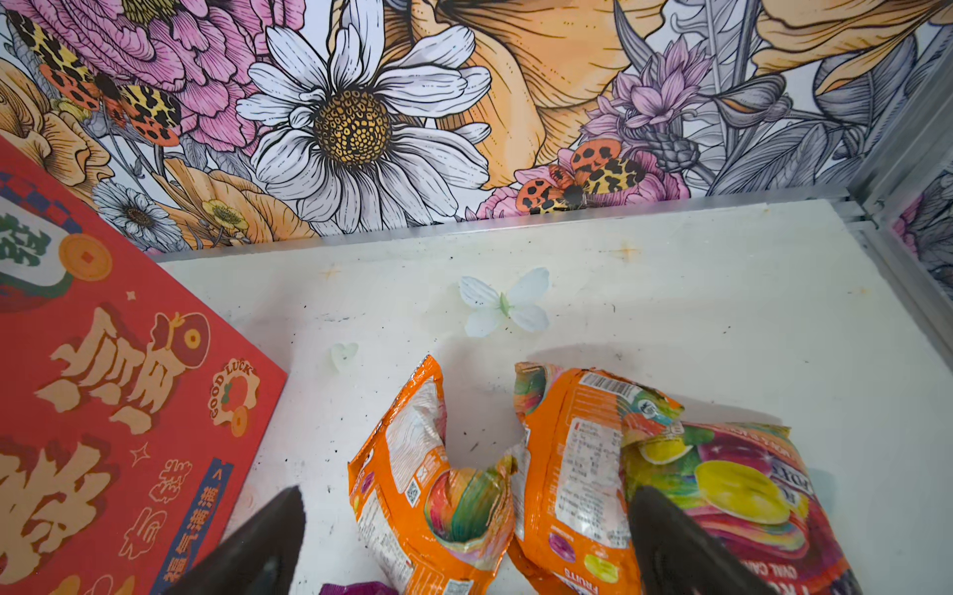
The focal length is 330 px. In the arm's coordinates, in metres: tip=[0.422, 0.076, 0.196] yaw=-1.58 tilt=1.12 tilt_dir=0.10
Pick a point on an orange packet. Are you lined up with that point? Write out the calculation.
Orange packet: at (435, 513)
Spot straight below the gripper: (520, 547)
Offset right in the image ≈ -0.043 m
Offset up in the image ≈ 0.014 m
Image right, in the arm's axes = (cos(yaw), sin(yaw)) = (cos(-1.58), sin(-1.58)) = (-0.009, -1.000)
Image up, in the arm's axes = (-sin(yaw), cos(yaw)) = (1.000, -0.009)
Move = offset right × image right + offset up × image up = -0.043 × (-0.009, -1.000) + 0.014 × (1.000, -0.009) = (0.014, 0.043) m
Goal = tip + move = (0.422, 0.076) + (0.014, 0.043) = (0.436, 0.119) m
Distance to move = √(0.014² + 0.043²) = 0.045 m
Lined up (within 0.02 m)? 0.045 ≥ 0.02, so no
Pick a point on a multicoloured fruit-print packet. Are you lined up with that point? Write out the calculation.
Multicoloured fruit-print packet: at (729, 469)
Spot straight below the gripper: (520, 547)
Offset right in the image ≈ 0.134 m
Offset up in the image ≈ 0.032 m
Image right, in the arm's axes = (cos(yaw), sin(yaw)) = (cos(-1.58), sin(-1.58)) = (-0.009, -1.000)
Image up, in the arm's axes = (-sin(yaw), cos(yaw)) = (1.000, -0.009)
Move = offset right × image right + offset up × image up = 0.134 × (-0.009, -1.000) + 0.032 × (1.000, -0.009) = (0.031, -0.134) m
Goal = tip + move = (0.422, 0.076) + (0.031, -0.134) = (0.453, -0.058) m
Distance to move = √(0.031² + (-0.134)²) = 0.138 m
Lined up (within 0.02 m)? 0.138 ≥ 0.02, so no
